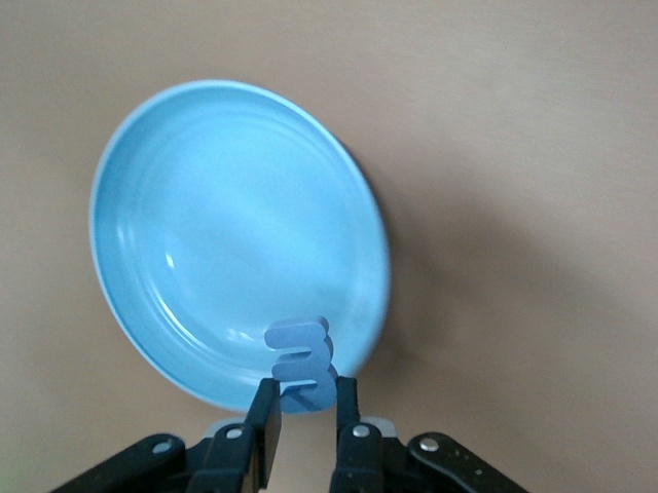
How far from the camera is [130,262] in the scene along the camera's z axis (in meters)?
0.271

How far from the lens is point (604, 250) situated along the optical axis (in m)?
0.195

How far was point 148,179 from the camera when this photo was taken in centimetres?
25.6

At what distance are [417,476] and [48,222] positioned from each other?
32.8cm

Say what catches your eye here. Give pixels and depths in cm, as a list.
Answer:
- blue plate [206, 205]: 25.3 cm

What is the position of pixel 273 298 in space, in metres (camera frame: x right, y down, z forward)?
(-0.037, 0.030, 0.252)

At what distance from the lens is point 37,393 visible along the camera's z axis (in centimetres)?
36.1

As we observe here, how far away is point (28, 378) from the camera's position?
0.360 metres

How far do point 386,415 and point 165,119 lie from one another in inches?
8.93

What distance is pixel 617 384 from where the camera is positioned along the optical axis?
0.677 feet

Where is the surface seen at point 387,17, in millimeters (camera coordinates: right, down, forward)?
(28, -119, 201)

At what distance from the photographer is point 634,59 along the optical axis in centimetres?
17.4

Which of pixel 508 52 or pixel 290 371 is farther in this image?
pixel 508 52

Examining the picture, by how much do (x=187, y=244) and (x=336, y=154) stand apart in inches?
4.92

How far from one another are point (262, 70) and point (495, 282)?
0.177 meters

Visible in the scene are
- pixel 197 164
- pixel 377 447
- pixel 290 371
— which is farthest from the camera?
pixel 197 164

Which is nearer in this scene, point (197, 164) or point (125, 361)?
point (197, 164)

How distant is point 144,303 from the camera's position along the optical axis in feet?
0.901
